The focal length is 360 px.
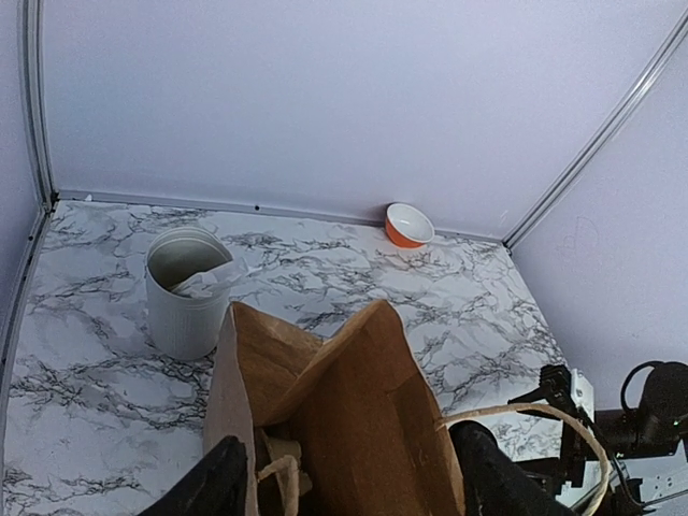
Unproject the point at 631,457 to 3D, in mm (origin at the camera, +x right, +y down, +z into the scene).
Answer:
(289, 198, 260)

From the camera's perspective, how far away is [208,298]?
0.364 meters

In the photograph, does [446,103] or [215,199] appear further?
[215,199]

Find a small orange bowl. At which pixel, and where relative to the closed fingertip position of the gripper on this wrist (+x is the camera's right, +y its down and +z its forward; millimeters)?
[409, 226], offset (132, -142, 726)

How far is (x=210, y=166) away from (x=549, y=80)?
709 mm

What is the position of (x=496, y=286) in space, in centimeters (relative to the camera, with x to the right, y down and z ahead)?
(36.5, 5.3, 86.1)

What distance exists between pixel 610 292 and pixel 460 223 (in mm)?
443

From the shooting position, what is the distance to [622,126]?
715mm

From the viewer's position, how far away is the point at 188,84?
1.586 feet

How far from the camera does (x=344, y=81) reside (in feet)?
1.819

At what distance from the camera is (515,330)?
782mm

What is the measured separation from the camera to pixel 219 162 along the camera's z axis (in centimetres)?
62.0

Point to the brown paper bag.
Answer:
(344, 419)

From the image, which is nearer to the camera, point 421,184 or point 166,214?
point 166,214

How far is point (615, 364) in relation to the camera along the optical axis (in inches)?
28.34

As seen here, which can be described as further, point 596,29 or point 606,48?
point 606,48

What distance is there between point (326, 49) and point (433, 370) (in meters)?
0.567

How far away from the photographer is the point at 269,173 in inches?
26.32

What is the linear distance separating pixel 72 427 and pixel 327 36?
2.136 feet

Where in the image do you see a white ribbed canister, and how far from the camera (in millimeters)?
(185,327), 394 millimeters
